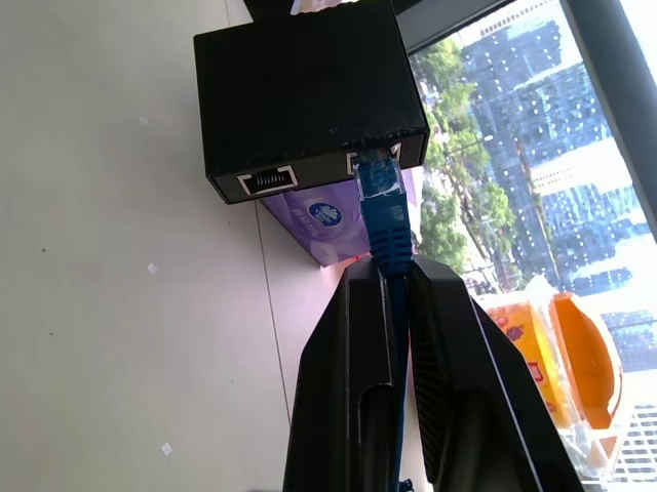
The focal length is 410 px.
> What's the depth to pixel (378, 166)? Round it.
~10 cm
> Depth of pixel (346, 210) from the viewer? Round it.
~35 cm
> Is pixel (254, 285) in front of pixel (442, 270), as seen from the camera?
No
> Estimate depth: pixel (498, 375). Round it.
~6 cm
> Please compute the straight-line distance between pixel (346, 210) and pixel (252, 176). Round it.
~25 cm
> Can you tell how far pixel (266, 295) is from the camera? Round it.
~31 cm
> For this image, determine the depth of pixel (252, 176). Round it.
~10 cm
